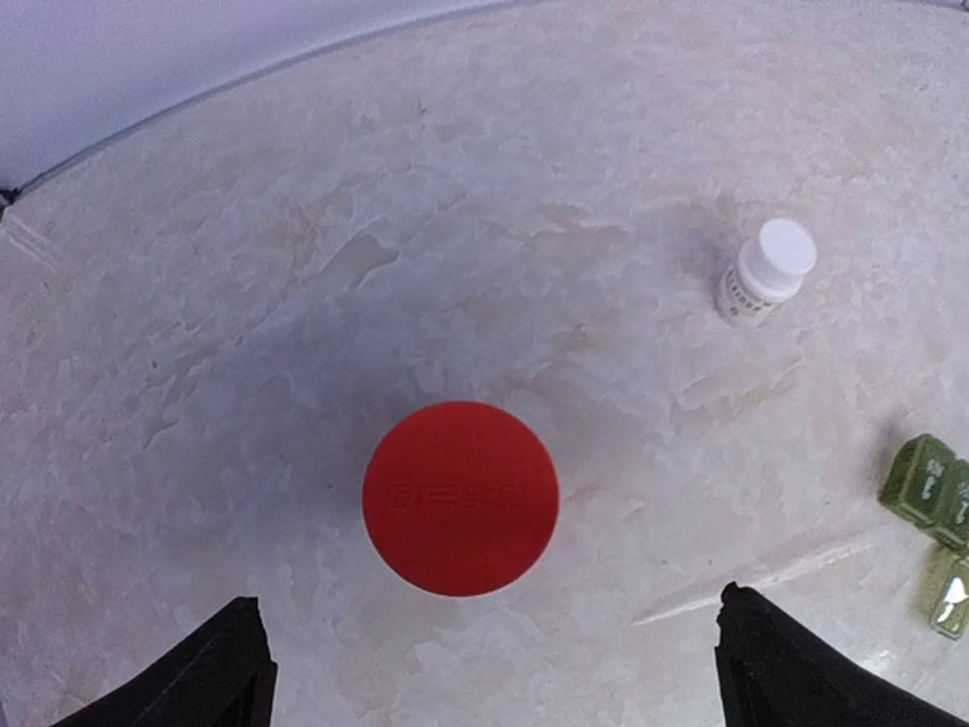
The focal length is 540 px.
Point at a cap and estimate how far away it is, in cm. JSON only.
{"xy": [459, 483], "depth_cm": 13.3}
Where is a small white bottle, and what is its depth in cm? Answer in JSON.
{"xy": [765, 276], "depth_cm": 21.1}
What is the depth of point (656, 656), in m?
0.21
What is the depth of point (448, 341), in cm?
26.2
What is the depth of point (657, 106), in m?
0.30
